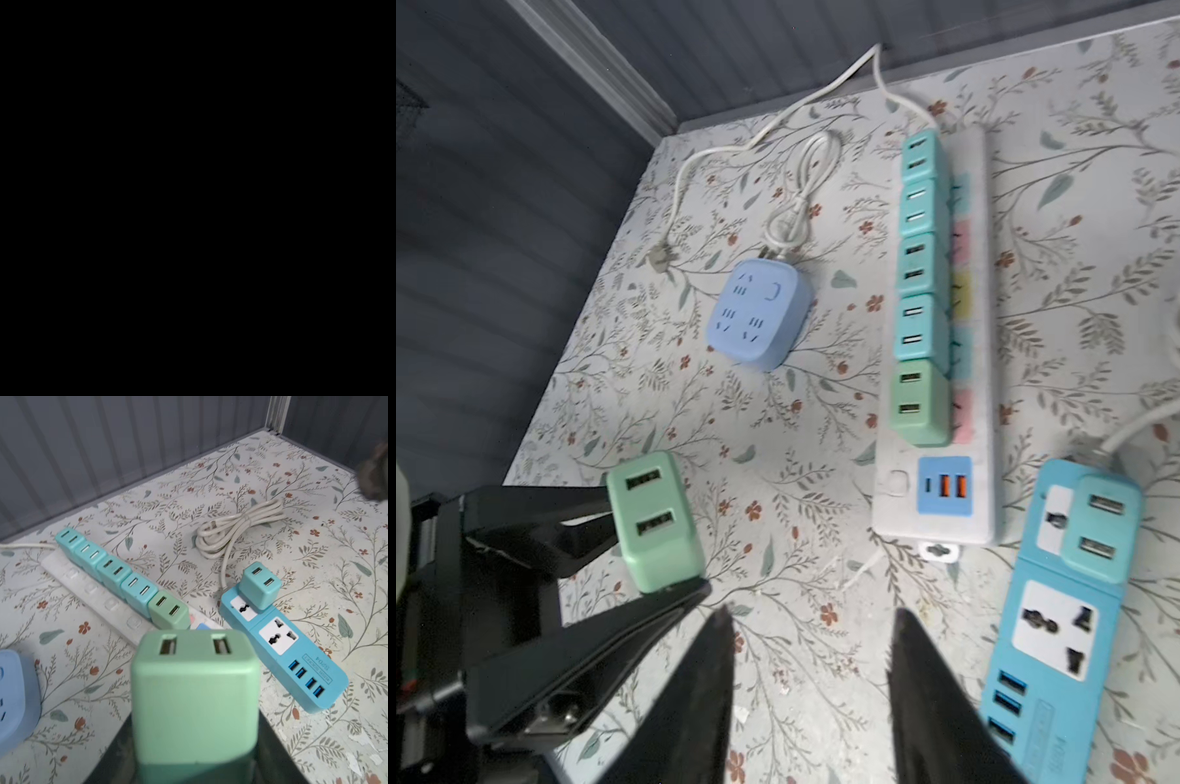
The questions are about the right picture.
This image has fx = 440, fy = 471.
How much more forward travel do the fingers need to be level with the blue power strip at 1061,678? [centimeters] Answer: 7 cm more.
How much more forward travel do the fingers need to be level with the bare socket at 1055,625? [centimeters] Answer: 8 cm more.
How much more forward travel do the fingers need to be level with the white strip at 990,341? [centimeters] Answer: 21 cm more.
